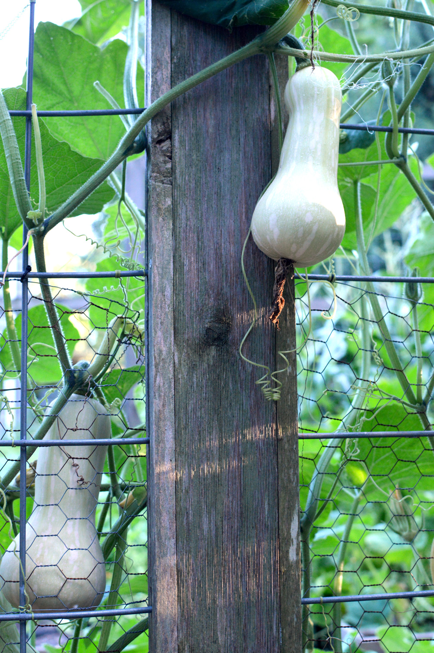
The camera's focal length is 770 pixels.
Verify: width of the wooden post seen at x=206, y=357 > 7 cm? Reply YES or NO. YES.
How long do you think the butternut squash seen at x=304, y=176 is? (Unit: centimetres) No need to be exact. 19 cm.
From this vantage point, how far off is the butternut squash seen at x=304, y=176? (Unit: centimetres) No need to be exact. 74 cm.
